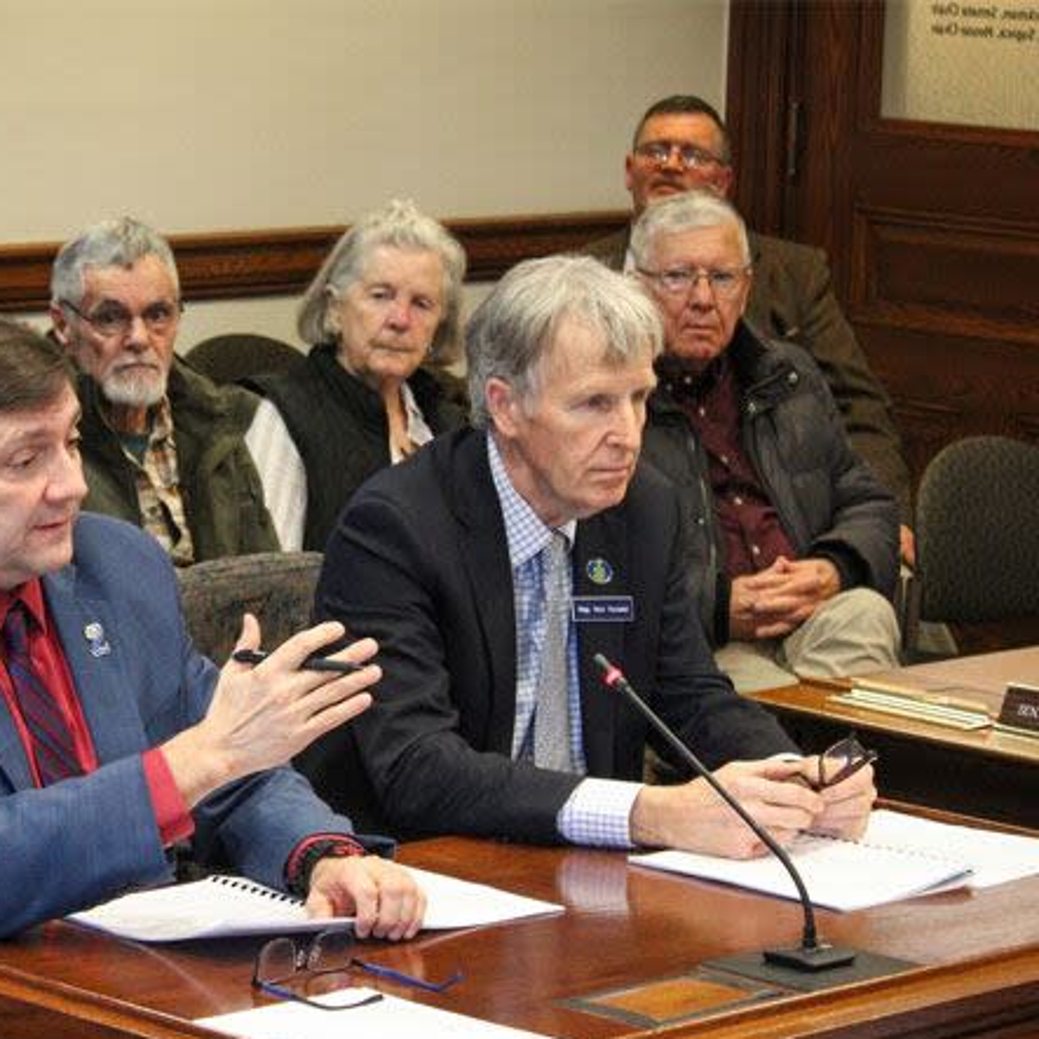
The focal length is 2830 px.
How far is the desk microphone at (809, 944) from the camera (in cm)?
252.8
